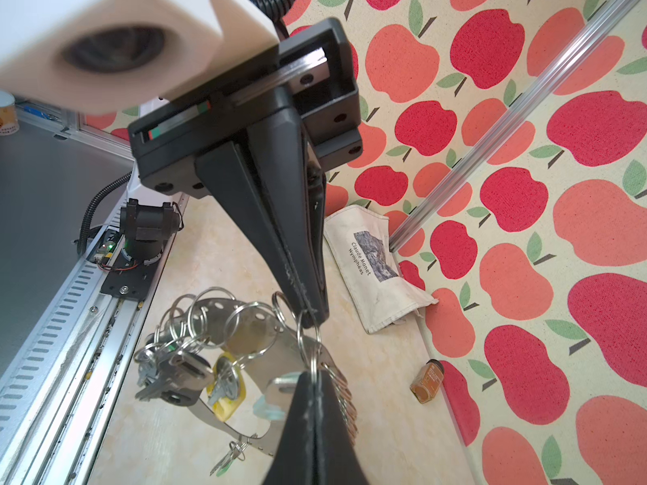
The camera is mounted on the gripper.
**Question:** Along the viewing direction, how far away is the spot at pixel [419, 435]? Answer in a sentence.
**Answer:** The camera is separated from the spot at pixel [419, 435] by 61.4 cm.

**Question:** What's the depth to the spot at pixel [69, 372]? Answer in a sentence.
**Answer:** The camera's distance to the spot at pixel [69, 372] comes out to 37.9 cm.

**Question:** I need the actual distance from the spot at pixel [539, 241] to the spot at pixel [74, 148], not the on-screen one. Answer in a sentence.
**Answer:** The distance from the spot at pixel [539, 241] to the spot at pixel [74, 148] is 110.5 cm.

